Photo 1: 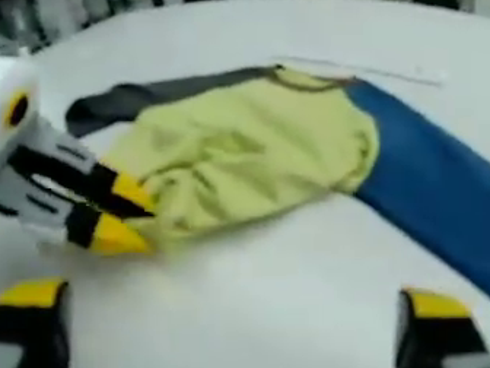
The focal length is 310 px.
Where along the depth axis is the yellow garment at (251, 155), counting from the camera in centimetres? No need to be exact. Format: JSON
{"result_cm": 25}
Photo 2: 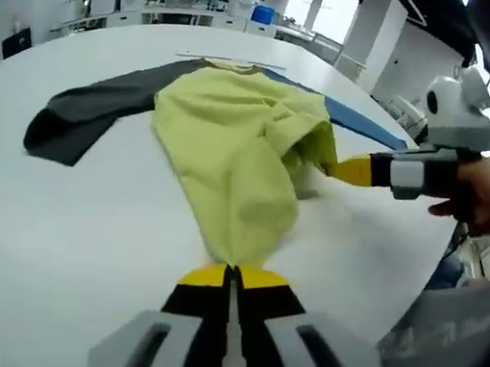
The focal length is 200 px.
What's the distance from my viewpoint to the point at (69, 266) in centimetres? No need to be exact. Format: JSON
{"result_cm": 9}
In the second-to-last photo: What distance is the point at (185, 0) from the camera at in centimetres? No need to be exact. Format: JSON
{"result_cm": 246}
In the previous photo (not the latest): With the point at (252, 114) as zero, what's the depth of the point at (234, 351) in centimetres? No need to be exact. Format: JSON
{"result_cm": -19}
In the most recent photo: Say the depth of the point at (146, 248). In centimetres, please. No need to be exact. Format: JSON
{"result_cm": 13}
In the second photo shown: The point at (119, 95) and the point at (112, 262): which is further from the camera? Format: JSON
{"result": "point at (119, 95)"}
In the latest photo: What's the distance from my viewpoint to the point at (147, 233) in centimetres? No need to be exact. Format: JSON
{"result_cm": 13}
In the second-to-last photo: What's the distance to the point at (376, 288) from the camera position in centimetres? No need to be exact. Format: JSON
{"result_cm": 18}
